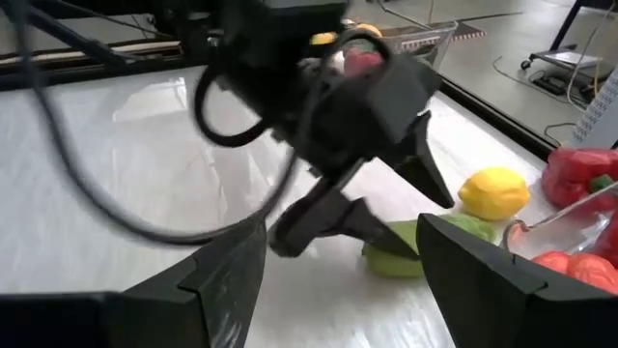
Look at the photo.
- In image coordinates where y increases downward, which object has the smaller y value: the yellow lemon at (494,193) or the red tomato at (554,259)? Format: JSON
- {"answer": "the yellow lemon"}
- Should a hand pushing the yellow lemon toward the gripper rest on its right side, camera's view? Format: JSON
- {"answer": "yes"}
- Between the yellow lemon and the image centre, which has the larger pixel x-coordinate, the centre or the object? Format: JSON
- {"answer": "the object"}
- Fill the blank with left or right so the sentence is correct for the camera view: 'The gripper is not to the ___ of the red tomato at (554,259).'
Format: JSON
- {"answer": "right"}
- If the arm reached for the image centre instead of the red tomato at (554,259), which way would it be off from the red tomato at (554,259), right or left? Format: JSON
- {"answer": "left"}
